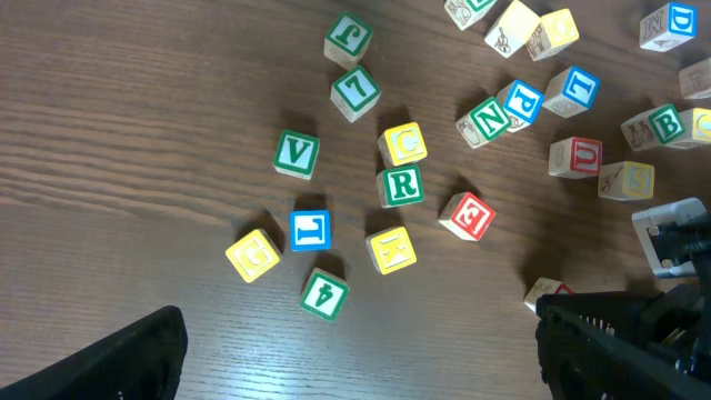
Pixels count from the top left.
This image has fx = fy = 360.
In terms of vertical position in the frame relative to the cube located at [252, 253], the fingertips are further down.
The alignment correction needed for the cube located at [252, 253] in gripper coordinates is 0.079 m left and 0.083 m down.
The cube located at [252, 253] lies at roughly 0.271 m from the camera.
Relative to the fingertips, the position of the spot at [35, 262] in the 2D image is higher.
